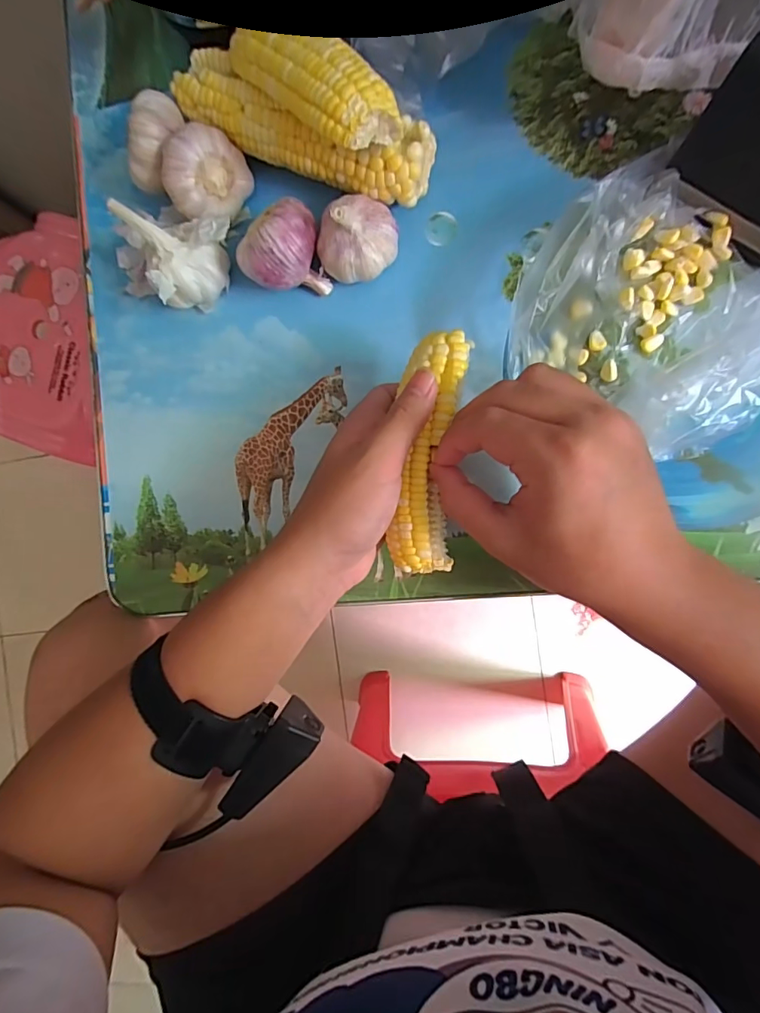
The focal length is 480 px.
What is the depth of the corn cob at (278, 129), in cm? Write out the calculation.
Edge pixels: (172, 79), (431, 172)
Physical span ≈ 17.8 cm
Span in pixels = √((431 − 172)² + (172 − 79)²) = 275 px
Distance from the camera = focal length × physical span ÷ span in pixels = 480 × 17.8 ÷ 275 = 31.1 cm
